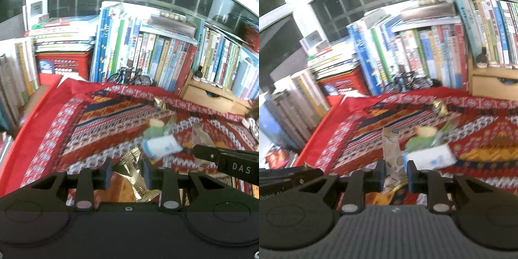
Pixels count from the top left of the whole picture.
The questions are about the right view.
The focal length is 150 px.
Question: Does the camera see pixel column 277, row 83 at a greater distance than pixel column 371, row 40? Answer yes or no.
Answer: yes

Question: What's the z-distance of pixel column 479, row 184 from the camera? Round it.
Answer: 3 inches

Question: How far does the camera sit from pixel column 352, row 63? Round it.
Answer: 19 inches

Question: How far away from the viewer does pixel column 333, row 37 sit? Round it.
Answer: 30 inches

Question: What's the distance to pixel column 284, row 162 from the camera position? Round it.
Answer: 17 inches

Question: Looking at this photo, what's the depth of pixel column 403, row 70? Round it.
Answer: 20 inches

Question: In the actual world, pixel column 479, row 184 is how far from pixel column 333, row 37? Round it.
Answer: 39 inches

